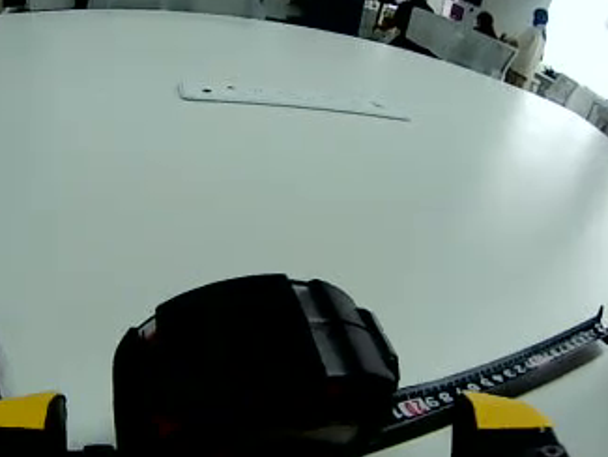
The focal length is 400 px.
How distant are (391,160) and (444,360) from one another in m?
0.23

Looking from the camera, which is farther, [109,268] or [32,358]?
[109,268]

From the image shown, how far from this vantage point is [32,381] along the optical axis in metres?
0.13

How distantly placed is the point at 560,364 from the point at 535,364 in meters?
0.04

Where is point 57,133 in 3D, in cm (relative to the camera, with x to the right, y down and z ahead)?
(-20.5, -7.9, 27.7)

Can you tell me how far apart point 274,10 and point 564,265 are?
3588 mm

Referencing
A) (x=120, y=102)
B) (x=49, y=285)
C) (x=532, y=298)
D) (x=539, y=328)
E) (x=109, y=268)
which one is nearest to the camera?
(x=49, y=285)

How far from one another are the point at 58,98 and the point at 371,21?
140.07 inches

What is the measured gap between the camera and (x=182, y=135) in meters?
0.32

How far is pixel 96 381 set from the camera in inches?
5.53

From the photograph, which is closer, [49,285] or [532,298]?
[49,285]

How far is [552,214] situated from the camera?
406mm

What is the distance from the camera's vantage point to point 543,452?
70 millimetres

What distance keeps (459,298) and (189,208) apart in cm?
18.5

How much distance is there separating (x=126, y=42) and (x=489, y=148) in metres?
0.58

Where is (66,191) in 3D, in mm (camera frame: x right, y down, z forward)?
(-156, -24, 226)

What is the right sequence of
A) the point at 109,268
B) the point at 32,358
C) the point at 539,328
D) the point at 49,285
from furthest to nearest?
1. the point at 539,328
2. the point at 109,268
3. the point at 49,285
4. the point at 32,358

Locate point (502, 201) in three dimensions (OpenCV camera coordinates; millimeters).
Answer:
(215, -28, 388)

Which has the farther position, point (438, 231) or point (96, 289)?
point (438, 231)

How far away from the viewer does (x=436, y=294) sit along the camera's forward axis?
24.0 cm

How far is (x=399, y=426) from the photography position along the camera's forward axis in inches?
6.04

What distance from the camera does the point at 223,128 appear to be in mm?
350

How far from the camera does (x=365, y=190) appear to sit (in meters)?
0.32
